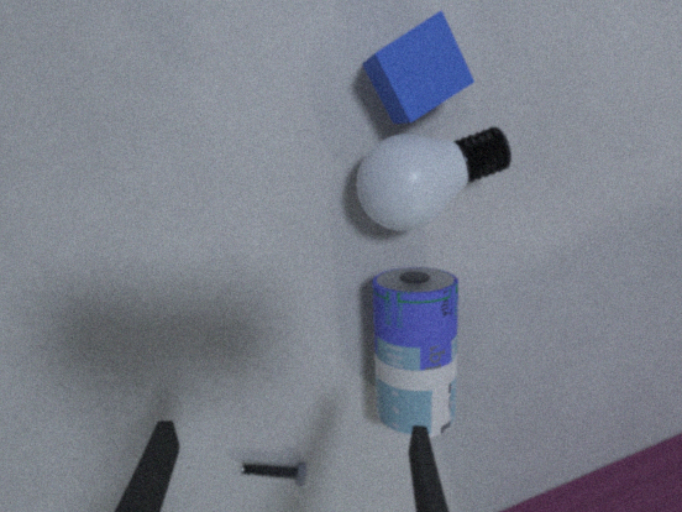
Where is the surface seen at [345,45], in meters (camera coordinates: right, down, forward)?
(0.001, -0.077, 0.171)

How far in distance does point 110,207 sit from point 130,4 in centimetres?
7.1

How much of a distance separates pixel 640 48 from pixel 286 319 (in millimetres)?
179

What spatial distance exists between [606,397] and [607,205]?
96mm

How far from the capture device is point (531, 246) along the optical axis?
0.659ft

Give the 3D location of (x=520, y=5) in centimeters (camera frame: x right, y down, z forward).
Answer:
(6.7, -9.3, 17.5)

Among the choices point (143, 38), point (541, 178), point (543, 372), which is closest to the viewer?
point (143, 38)

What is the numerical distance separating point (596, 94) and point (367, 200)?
106 millimetres

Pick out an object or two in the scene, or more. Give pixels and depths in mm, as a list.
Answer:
- bolt (278,471): 207 mm
- block (419,69): 152 mm
- bulb (425,174): 152 mm
- battery (415,349): 170 mm

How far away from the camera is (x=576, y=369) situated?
0.723ft

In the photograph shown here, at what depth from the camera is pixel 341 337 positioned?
0.20 meters

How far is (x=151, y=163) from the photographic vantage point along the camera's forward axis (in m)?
0.17

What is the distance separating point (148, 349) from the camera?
191 mm

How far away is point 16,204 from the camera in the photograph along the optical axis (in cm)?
17.0

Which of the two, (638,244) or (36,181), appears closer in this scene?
(36,181)

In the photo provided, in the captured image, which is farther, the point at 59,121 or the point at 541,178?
the point at 541,178

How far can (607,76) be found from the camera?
18.6 centimetres

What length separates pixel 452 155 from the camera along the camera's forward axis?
15.9 cm
